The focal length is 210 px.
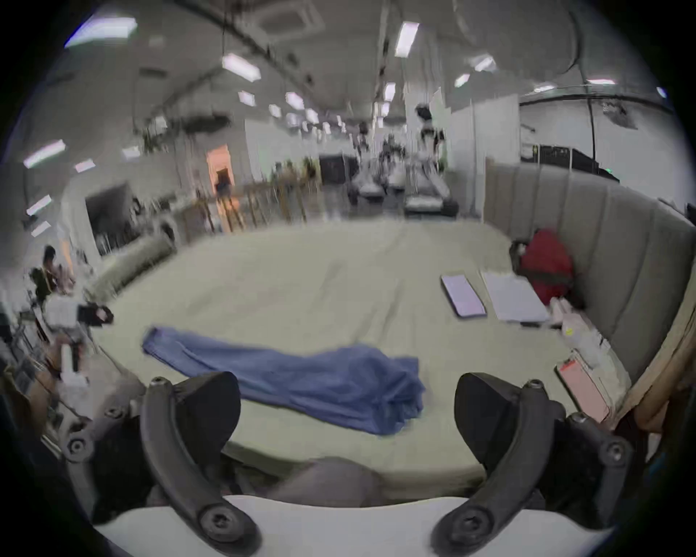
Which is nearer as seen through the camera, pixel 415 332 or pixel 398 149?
pixel 415 332

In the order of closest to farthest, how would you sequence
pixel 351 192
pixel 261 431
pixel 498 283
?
pixel 261 431
pixel 498 283
pixel 351 192

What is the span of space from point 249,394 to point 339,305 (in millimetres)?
294

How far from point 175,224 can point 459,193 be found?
4511 millimetres

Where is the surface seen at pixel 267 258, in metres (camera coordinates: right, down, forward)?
(-0.348, -0.088, 0.844)

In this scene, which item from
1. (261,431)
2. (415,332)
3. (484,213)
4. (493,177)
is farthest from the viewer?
(484,213)

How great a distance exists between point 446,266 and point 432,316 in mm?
261

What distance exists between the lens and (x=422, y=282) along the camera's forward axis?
560 millimetres

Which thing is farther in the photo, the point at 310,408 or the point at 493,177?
the point at 493,177

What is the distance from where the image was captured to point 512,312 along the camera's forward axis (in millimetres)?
384

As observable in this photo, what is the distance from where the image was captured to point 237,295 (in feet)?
1.943

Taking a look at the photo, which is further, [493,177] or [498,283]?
[493,177]

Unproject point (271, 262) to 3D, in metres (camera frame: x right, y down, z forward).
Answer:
(-0.312, -0.066, 0.798)

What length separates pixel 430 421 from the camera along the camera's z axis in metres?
0.239

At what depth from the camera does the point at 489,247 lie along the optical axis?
0.703 meters

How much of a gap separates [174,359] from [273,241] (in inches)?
31.71

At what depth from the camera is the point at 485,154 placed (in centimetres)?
214.6

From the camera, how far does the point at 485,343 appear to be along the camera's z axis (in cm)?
34.1

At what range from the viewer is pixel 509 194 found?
0.670 m

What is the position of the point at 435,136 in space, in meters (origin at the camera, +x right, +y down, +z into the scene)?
(1.012, -1.644, 1.873)

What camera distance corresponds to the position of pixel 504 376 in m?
0.267

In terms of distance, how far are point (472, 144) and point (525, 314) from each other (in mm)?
3291

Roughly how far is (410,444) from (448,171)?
12.822 ft
